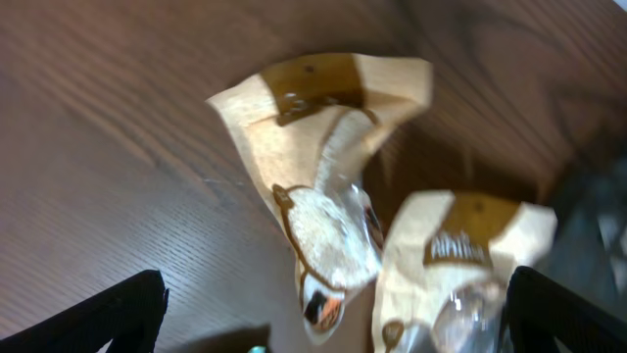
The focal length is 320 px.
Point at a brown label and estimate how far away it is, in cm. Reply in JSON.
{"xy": [314, 81], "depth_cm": 22.1}
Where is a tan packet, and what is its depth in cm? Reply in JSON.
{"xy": [312, 113], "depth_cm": 22.9}
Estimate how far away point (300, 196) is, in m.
0.238
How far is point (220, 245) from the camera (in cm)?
26.9
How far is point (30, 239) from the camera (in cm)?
24.9
